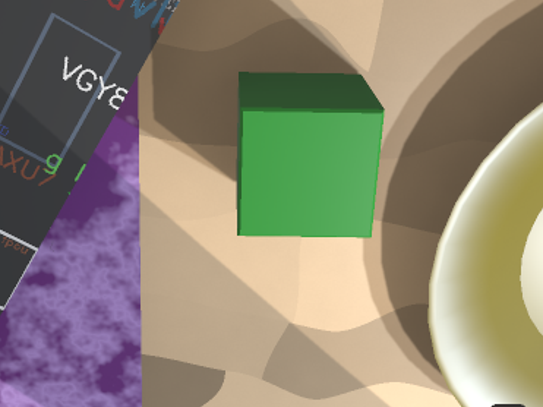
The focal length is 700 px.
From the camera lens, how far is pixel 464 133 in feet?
0.85

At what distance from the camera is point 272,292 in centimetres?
28.4

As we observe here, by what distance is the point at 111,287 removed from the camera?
0.28m

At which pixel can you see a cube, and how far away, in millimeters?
(306,154), 213 millimeters

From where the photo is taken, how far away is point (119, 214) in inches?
10.40

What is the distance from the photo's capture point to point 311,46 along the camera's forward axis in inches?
9.52

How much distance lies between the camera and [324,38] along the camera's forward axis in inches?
9.49

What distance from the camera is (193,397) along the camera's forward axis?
0.998ft
